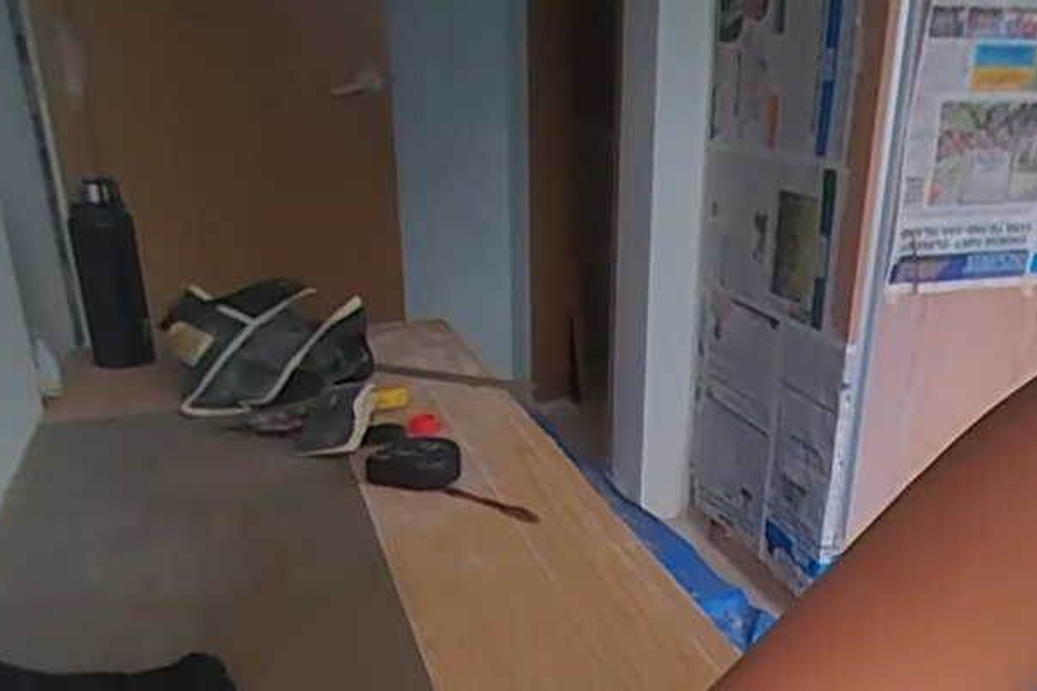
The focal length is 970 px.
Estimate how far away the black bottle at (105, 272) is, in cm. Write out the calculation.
Endpoints: (93, 177), (126, 367)
True size ≈ 29.6 cm
Size in pixels = √((126 − 93)² + (367 − 177)²) = 193 px
Distance from the camera = focal length × true size / size in pixels = 970 × 29.6 / 193 = 148.8 cm
